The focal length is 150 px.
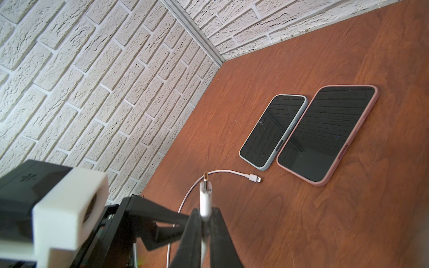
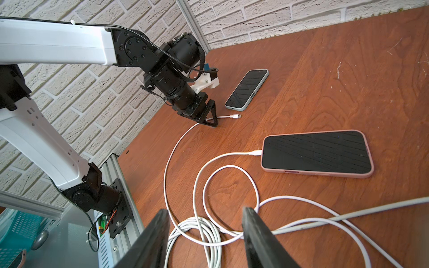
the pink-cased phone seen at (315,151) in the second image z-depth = 0.256 meters
